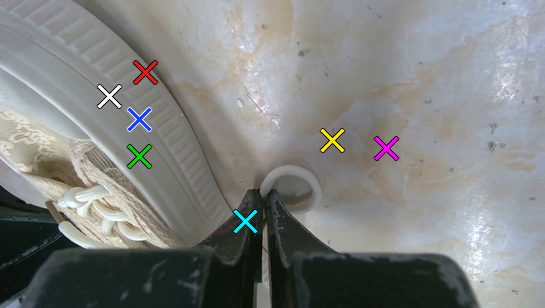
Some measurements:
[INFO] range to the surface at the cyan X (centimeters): 9.6
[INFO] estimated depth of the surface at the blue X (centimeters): 11.8
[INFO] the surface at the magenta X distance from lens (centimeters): 11.1
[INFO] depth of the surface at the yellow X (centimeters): 11.8
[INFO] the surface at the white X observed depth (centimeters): 11.1
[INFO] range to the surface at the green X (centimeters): 11.8
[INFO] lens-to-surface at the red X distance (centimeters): 12.5
